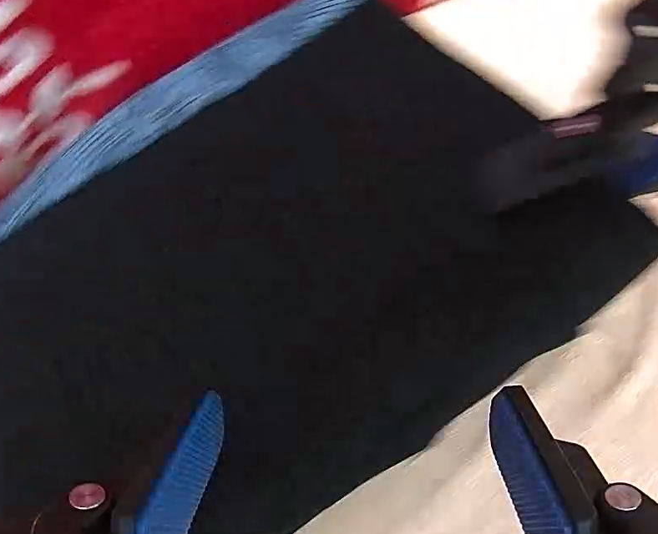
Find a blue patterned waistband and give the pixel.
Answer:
(184, 84)

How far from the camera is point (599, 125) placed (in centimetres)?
14.0

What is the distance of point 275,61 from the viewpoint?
0.932 feet

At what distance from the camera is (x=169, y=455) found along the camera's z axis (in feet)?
0.322

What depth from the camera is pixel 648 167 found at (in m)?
0.134

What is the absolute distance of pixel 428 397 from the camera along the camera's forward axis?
0.199m

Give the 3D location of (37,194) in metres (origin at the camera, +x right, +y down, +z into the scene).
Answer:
(-0.184, -0.044, 0.285)

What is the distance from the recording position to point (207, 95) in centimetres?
28.3

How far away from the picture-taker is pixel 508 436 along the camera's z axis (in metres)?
0.105

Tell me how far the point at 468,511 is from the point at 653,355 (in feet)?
0.387

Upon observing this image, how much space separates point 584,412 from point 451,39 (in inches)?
9.15

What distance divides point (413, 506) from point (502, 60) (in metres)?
0.256

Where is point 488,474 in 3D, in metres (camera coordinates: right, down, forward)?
(0.070, 0.093, 0.208)

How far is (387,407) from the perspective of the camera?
201 mm
